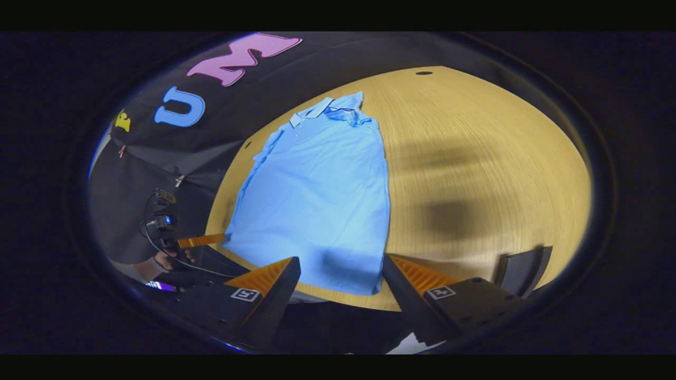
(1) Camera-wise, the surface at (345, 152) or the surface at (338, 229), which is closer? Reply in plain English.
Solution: Looks like the surface at (338, 229).
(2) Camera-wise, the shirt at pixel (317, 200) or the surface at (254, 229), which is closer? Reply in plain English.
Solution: Looks like the shirt at pixel (317, 200).
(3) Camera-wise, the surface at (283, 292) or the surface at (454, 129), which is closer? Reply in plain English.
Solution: Looks like the surface at (283, 292).
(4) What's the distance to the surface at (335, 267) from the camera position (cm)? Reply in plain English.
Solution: About 18.6 cm from the camera.
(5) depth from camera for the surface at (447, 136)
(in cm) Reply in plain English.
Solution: Estimated at 18.2 cm.
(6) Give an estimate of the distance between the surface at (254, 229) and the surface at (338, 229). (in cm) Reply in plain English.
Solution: It's about 21.7 cm.
